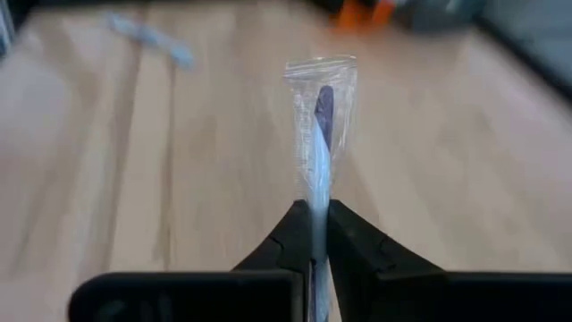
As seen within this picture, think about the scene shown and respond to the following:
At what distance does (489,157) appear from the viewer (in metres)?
0.311

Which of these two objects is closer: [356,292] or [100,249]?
[356,292]

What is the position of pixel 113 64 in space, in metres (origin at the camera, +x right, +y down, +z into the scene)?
(-0.239, -0.134, 0.392)

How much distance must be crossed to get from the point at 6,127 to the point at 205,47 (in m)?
0.254

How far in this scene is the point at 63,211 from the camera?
257 mm

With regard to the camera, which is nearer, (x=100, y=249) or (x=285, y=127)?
(x=100, y=249)

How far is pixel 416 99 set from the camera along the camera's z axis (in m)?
0.366

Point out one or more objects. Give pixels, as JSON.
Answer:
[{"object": "clear-wrapped brush", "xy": [319, 125]}]

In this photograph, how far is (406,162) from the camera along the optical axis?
0.303m

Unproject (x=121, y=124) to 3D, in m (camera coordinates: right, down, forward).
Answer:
(-0.187, -0.042, 0.325)

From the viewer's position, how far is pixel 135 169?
0.288 meters

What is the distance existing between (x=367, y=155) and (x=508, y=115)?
0.651 ft

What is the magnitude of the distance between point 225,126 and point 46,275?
20.4 centimetres

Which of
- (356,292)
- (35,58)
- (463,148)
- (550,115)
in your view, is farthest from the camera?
(35,58)

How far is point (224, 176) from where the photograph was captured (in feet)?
0.940

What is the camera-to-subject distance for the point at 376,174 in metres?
0.293

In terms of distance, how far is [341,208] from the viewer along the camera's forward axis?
9.6 centimetres

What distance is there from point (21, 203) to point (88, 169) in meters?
0.059
